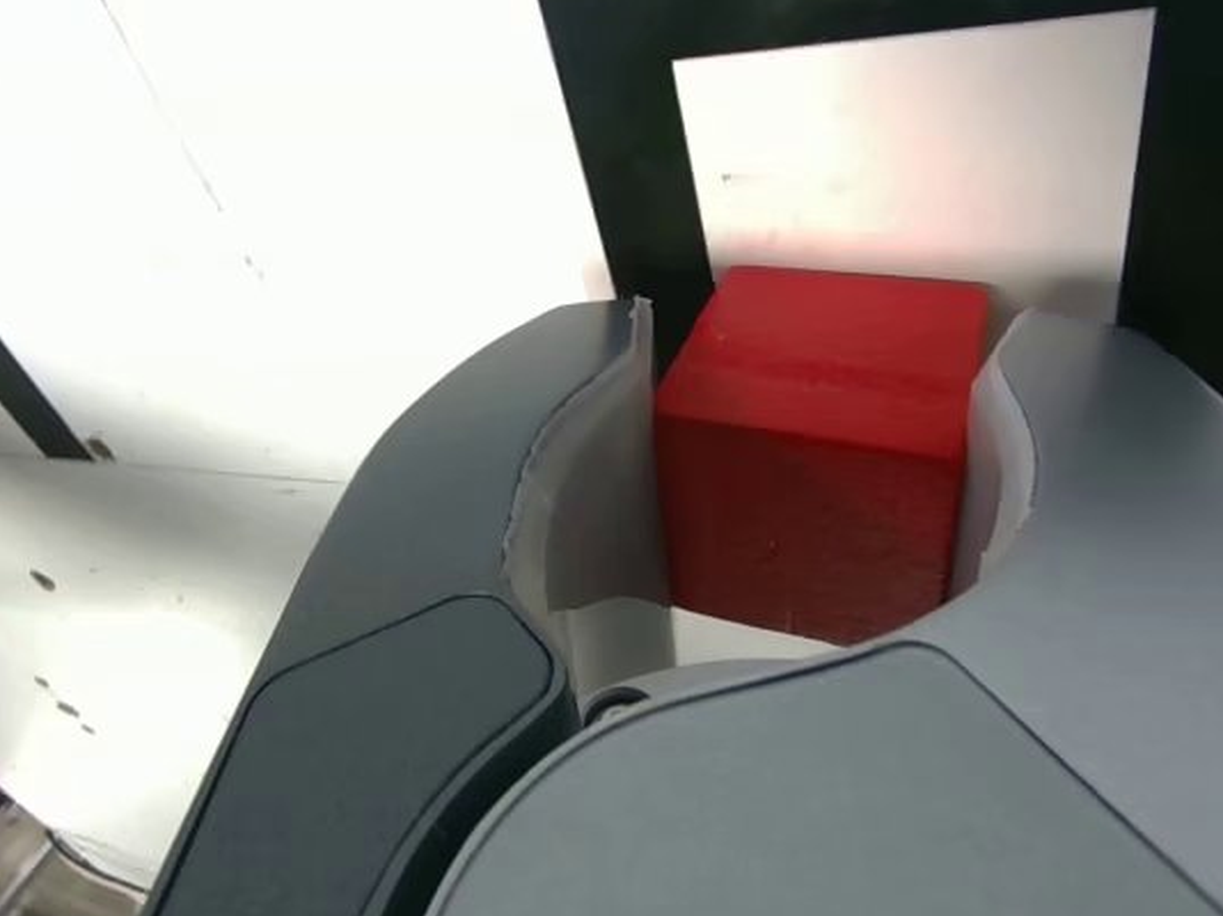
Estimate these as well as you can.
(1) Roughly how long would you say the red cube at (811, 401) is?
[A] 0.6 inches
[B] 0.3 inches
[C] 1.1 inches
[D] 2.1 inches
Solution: D
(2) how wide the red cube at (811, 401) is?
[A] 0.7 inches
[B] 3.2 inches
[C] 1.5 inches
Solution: C
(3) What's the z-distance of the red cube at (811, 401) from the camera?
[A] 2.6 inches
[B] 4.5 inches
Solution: B
